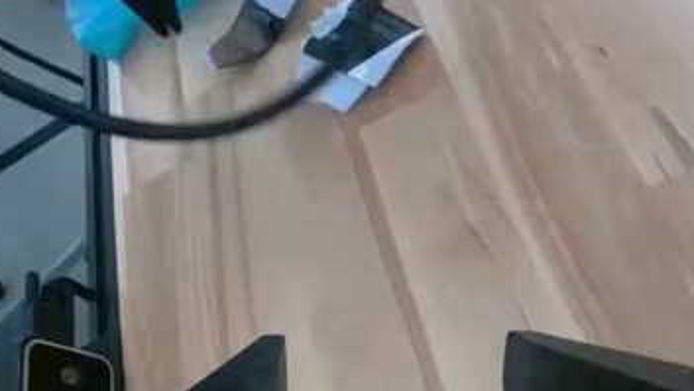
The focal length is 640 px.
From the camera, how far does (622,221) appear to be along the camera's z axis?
21.3cm

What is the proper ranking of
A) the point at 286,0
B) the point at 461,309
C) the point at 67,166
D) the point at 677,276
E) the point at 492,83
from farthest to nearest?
the point at 67,166, the point at 286,0, the point at 492,83, the point at 461,309, the point at 677,276

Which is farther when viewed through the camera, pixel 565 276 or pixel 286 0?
pixel 286 0

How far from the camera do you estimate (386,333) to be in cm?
23.2

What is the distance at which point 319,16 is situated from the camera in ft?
1.08

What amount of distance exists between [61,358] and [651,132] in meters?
0.24

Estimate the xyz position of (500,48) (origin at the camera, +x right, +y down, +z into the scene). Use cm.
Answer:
(6.3, -6.0, 26.8)

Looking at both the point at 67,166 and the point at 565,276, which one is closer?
the point at 565,276

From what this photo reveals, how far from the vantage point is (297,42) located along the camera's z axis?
0.33m

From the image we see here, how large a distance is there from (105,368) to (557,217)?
0.20 m

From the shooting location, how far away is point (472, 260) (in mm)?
230

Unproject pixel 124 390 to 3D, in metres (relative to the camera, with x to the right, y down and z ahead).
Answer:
(-0.100, 0.087, 0.277)

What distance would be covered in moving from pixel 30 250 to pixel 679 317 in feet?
5.53

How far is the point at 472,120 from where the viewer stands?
258 millimetres

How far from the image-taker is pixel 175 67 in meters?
0.37

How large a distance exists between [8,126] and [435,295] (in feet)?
6.72

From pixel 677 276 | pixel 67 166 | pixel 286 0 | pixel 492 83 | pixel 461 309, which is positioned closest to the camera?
pixel 677 276

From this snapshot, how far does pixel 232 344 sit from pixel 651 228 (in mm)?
164

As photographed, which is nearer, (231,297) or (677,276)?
(677,276)

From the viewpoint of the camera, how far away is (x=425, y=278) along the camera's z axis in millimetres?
235

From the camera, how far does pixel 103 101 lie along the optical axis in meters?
0.39

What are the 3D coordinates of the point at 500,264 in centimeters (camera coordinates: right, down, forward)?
(5.4, 2.5, 22.5)
